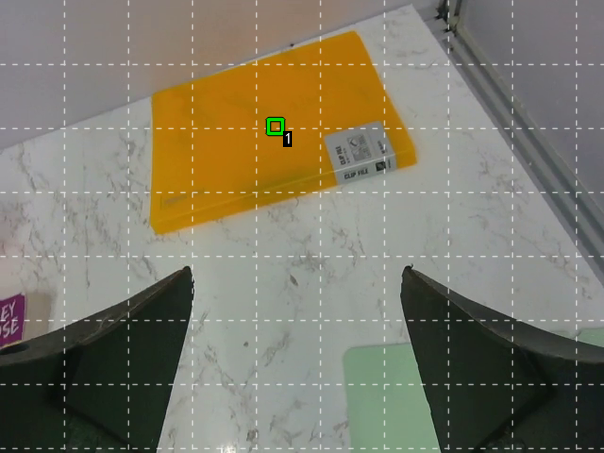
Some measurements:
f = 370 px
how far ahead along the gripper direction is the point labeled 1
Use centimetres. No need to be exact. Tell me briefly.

33 cm.

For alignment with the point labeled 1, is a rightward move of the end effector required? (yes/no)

no

